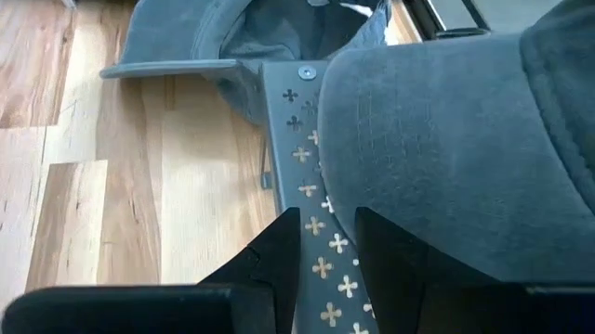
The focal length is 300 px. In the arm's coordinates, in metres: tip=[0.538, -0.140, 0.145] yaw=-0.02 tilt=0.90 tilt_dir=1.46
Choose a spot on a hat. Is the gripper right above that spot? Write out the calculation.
Hat: at (211, 38)
Spot straight below the gripper: (328, 225)
Gap right in the image ≈ -0.095 m
Gap up in the image ≈ 0.234 m
Image right, in the arm's axes = (cos(yaw), sin(yaw)) = (cos(-0.02), sin(-0.02)) = (1.000, -0.020)
Image up, in the arm's axes = (-sin(yaw), cos(yaw)) = (0.020, 1.000)
Move = gap right × image right + gap up × image up = -0.095 × (1.000, -0.020) + 0.234 × (0.020, 1.000) = (-0.090, 0.236) m
Goal = tip + move = (0.538, -0.140) + (-0.090, 0.236) = (0.448, 0.096) m
Distance to move = √((-0.090)² + 0.236²) = 0.253 m
Lined up (within 0.02 m)? 0.253 ≥ 0.02, so no
